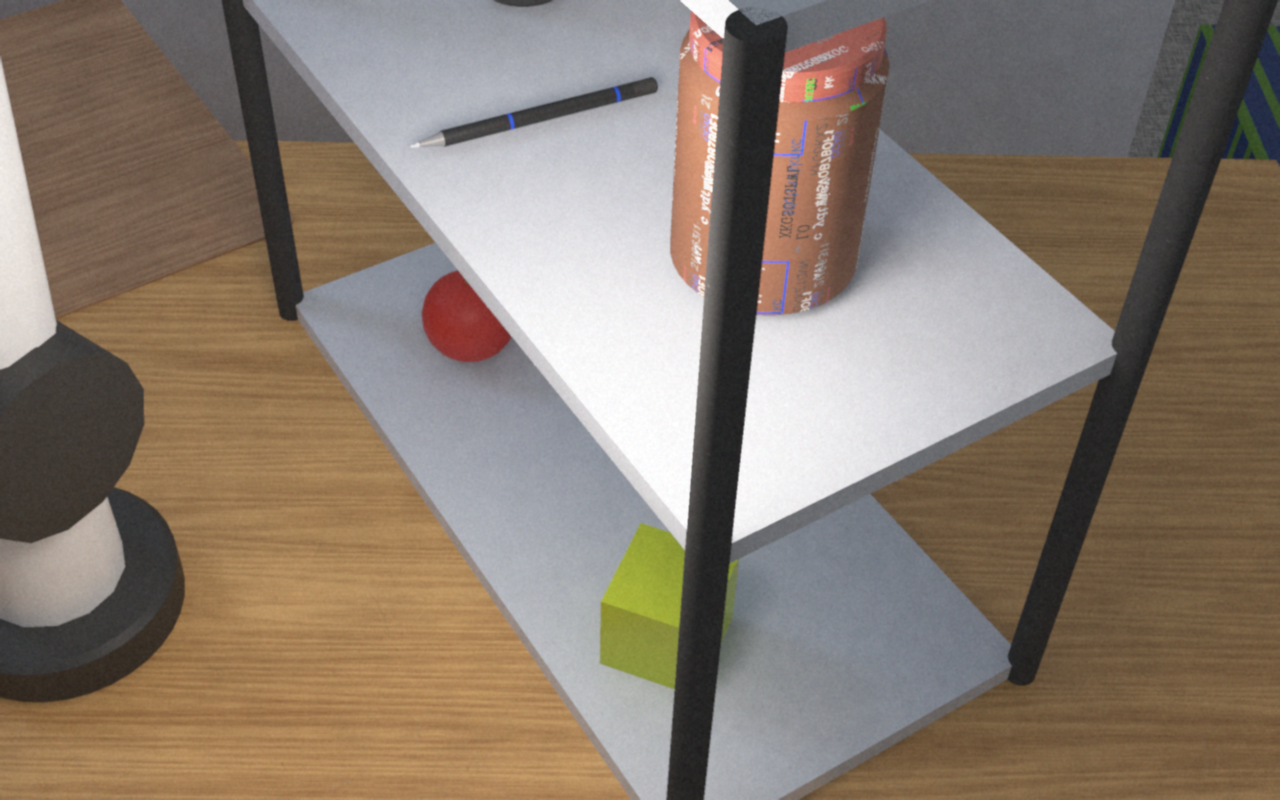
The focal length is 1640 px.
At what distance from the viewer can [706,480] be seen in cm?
61.4

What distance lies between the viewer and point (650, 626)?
879 mm

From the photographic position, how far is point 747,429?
709 millimetres

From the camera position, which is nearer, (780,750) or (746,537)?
(746,537)

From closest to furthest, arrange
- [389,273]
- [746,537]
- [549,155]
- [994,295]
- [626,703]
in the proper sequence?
[746,537] → [994,295] → [549,155] → [626,703] → [389,273]

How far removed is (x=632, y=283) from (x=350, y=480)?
13.02 inches

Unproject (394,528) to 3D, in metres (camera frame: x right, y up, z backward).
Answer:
(-0.150, -0.079, -1.003)

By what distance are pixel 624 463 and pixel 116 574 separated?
371 millimetres

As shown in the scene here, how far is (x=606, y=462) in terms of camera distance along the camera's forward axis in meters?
1.026

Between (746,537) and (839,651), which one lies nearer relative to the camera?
(746,537)

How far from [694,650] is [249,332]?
53.4cm

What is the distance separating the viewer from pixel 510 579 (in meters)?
0.962

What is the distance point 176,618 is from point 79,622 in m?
0.058

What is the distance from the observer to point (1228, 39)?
622mm

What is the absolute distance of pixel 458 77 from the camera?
0.879m

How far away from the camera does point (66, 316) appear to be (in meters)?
1.122

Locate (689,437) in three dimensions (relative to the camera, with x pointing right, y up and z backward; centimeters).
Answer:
(2.1, -1.6, -70.4)

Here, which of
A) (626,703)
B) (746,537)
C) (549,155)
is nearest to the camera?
(746,537)

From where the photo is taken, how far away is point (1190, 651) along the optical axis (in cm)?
95.6

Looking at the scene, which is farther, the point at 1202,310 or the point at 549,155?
the point at 1202,310

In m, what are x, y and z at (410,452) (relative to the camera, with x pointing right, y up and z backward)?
(-0.144, -0.033, -1.028)

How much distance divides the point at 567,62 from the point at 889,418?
0.299 m

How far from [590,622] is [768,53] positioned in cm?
52.4
